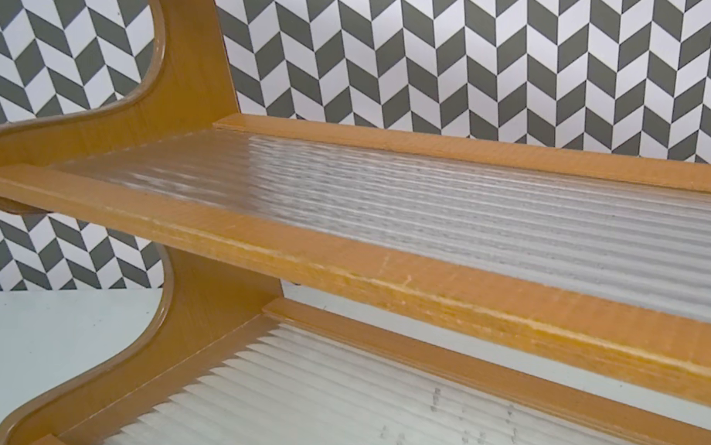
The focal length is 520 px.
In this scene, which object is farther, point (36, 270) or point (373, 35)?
point (36, 270)

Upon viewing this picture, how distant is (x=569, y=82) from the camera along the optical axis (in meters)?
0.411

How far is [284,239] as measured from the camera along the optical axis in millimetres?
173

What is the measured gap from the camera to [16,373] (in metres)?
0.426

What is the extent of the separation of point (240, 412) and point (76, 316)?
228mm

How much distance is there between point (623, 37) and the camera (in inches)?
15.36

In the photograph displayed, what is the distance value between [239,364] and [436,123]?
0.237 metres

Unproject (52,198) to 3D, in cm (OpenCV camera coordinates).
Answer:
(-11.6, -0.7, 23.9)

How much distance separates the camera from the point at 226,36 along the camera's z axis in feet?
1.529

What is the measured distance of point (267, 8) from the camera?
0.449 meters

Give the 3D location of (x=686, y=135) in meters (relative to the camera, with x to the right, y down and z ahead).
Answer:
(0.281, -0.071, 0.400)

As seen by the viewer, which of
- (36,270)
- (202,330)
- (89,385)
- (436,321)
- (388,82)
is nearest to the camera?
(436,321)

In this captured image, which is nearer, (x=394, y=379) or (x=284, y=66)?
(x=394, y=379)

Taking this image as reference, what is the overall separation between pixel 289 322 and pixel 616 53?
12.94 inches

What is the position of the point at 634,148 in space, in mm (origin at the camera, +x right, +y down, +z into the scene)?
(240, -60, 413)

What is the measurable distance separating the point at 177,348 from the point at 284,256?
0.838 feet

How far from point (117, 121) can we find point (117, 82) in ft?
0.661

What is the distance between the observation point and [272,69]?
46.4 centimetres

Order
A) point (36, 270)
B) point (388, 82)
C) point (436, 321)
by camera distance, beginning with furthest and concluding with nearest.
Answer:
point (36, 270)
point (388, 82)
point (436, 321)

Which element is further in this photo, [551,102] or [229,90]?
[551,102]

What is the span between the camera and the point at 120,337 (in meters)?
0.451

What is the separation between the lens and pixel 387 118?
0.454 metres

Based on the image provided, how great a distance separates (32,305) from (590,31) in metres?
0.526
